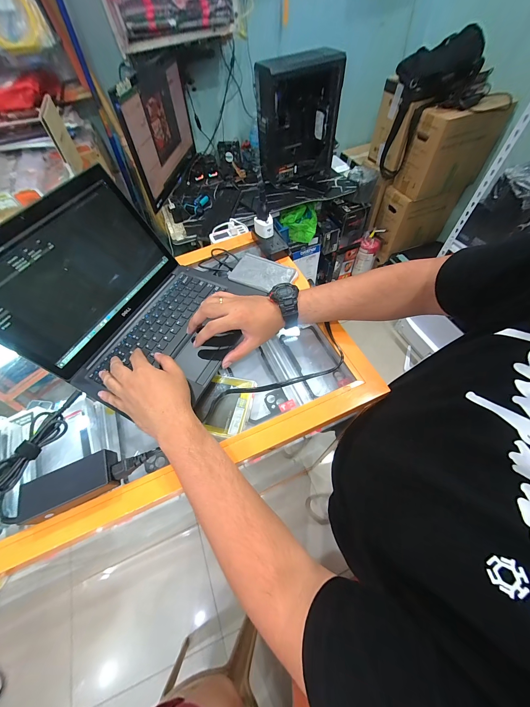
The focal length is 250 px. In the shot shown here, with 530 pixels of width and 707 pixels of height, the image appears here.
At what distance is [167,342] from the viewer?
429 millimetres

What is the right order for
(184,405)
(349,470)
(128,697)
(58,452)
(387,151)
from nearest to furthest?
1. (184,405)
2. (349,470)
3. (58,452)
4. (128,697)
5. (387,151)

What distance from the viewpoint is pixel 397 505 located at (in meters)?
0.26

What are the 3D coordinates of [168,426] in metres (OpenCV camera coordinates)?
(-0.120, 0.091, 0.308)

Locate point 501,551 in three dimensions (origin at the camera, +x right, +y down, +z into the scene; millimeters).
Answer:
(153, 129, 163)

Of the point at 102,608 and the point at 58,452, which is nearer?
the point at 58,452

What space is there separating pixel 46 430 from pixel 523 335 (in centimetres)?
58.7

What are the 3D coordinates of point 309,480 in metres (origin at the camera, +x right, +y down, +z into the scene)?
(0.228, 0.670, 1.306)

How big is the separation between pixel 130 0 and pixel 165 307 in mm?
1164

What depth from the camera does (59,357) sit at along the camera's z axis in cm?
39.1

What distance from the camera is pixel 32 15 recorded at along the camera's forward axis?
2.629 ft

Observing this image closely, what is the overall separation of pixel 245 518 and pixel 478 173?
2.02 m

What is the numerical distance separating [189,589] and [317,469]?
0.82m

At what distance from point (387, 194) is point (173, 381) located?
1.75 meters

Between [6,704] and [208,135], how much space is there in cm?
273.1

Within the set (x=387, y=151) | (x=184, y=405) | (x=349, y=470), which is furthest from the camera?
(x=387, y=151)

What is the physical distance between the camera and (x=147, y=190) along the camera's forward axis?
101.0 centimetres

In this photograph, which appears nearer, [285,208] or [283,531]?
[283,531]

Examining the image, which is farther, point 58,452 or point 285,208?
point 285,208

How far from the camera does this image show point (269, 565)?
239 mm

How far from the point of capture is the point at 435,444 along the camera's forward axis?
0.816 feet

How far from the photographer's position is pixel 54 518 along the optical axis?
312 millimetres

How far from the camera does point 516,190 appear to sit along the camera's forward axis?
2.882 ft
